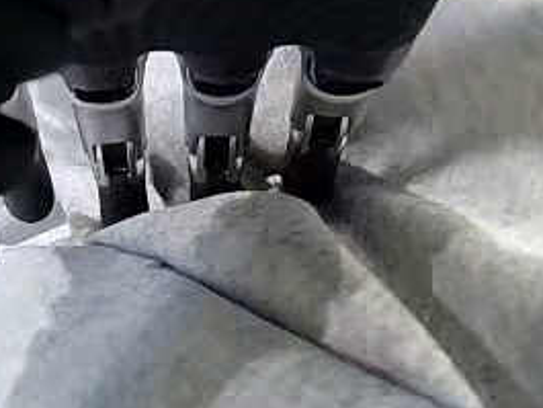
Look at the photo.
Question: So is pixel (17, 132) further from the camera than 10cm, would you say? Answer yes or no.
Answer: no

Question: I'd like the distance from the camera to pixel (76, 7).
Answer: 7.2cm

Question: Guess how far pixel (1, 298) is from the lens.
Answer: 12.9cm

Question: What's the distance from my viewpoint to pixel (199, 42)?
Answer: 9.6cm

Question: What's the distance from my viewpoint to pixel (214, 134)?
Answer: 12.9cm

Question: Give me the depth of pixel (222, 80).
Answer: 11.3cm

